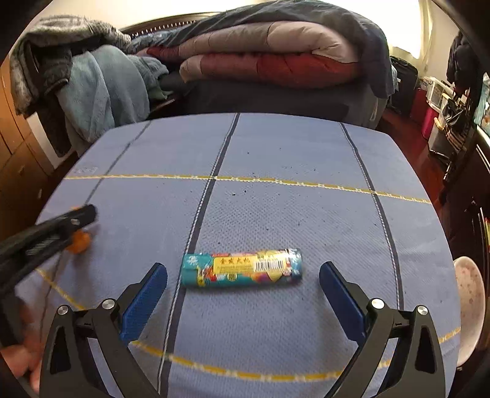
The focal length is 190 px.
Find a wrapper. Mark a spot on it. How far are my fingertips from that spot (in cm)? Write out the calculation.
Where the fingertips would meet: pixel (243, 262), depth ≈ 12.9 cm
Wrapper: pixel (241, 268), depth ≈ 11.3 cm
Ahead = object depth − fingertip depth = 11.3 − 12.9 = -1.6 cm
Right of the fingertips ≈ -0.1 cm
Down from the fingertips ≈ -0.1 cm
Straight-line distance = √(ahead² + right² + down²) = √((-1.6)² + (-0.1)² + (-0.1)²) = 1.6 cm
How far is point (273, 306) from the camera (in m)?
0.107
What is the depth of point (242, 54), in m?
0.353
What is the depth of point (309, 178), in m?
0.173
